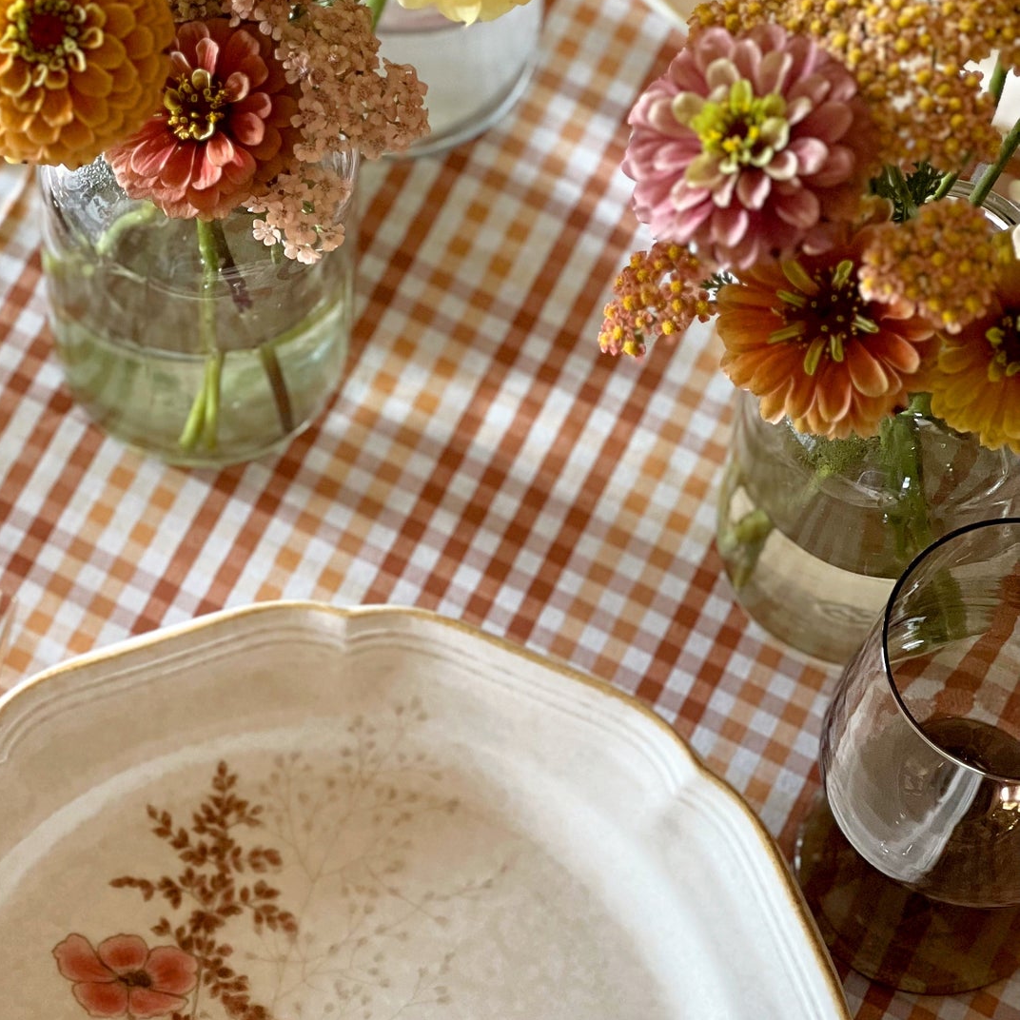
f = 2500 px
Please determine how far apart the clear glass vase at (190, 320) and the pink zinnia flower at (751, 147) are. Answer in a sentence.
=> I'd say 23.8 cm.
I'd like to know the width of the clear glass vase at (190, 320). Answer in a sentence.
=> I'd say 9.9 cm.
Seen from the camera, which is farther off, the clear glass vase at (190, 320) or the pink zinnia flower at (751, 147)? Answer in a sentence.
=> The clear glass vase is deeper.
